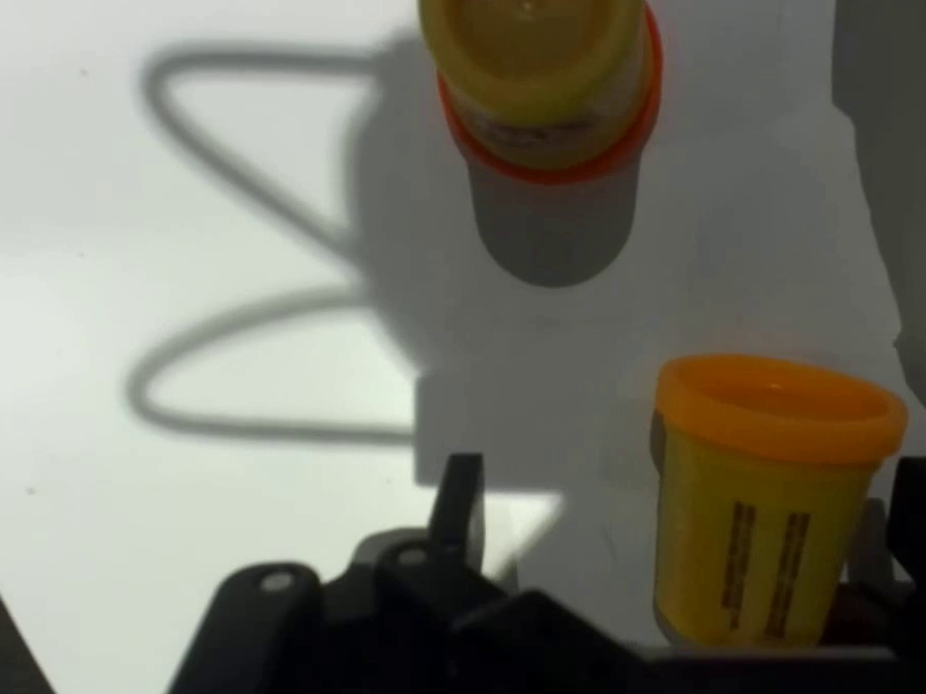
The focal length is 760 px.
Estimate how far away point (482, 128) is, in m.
0.152
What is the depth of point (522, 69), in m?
0.128
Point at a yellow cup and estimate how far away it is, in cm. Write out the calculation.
Position in the image: (780, 428)
Edge pixels: (660, 500), (863, 500)
Apparent size = 863 − 660 = 203 px
Physical size ≈ 4.1 cm
Distance = focal length × physical size / apparent size = 760 × 4.1 / 203 = 15.3 cm
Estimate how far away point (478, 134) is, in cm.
16.2
